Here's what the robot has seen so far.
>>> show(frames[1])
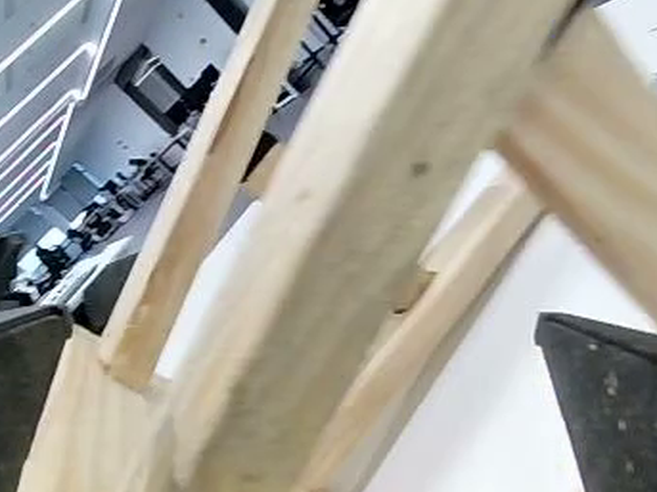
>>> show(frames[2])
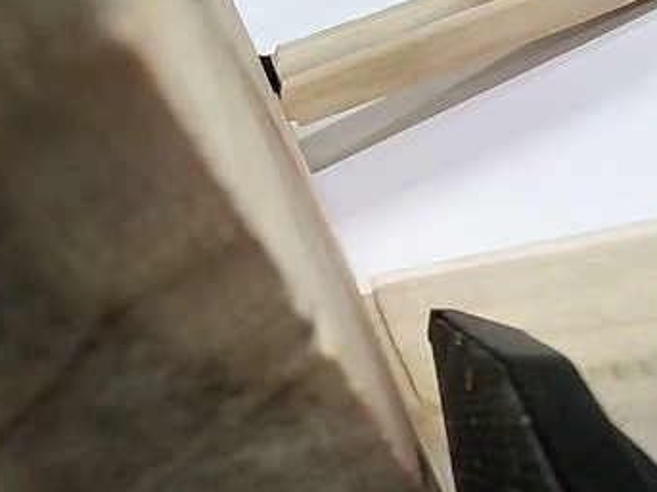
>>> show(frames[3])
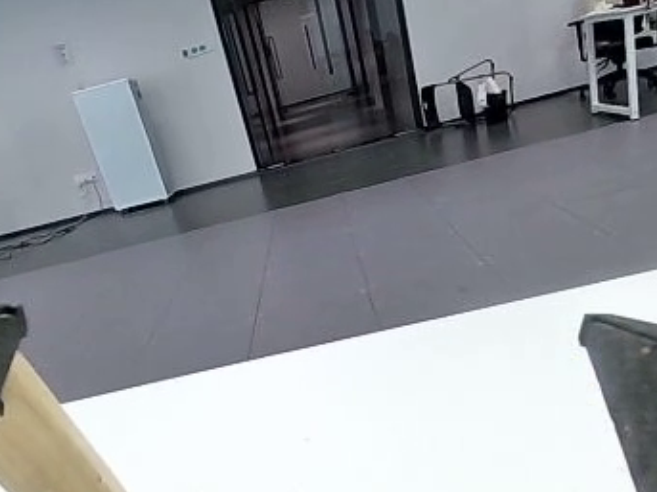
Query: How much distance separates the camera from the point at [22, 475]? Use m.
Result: Looks like 0.253 meters.
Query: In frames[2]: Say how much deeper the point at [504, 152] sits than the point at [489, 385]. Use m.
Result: I'd say 0.158 meters.
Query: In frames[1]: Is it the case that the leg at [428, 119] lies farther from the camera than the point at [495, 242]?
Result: no
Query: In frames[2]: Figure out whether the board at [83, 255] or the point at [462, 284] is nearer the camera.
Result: The board at [83, 255] is closer.
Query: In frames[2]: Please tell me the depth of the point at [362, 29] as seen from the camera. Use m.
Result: Maybe 0.284 meters.
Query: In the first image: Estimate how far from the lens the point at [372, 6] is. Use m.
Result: I'd say 0.092 meters.
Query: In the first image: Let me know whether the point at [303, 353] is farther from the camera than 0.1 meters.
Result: no
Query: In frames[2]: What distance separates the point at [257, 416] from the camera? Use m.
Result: Roughly 0.053 meters from the viewpoint.
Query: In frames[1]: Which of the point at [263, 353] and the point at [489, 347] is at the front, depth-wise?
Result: The point at [263, 353] is closest.
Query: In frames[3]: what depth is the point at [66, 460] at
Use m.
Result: Depth: 0.258 meters.
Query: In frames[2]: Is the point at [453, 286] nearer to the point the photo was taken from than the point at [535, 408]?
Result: no
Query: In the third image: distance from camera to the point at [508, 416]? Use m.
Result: The point at [508, 416] sits about 0.291 meters away.
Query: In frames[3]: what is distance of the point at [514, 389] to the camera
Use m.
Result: 0.311 meters, roughly.
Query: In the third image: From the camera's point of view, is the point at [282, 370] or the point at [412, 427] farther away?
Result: The point at [282, 370] is deeper.
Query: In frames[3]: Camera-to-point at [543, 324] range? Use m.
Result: Approximately 0.370 meters.
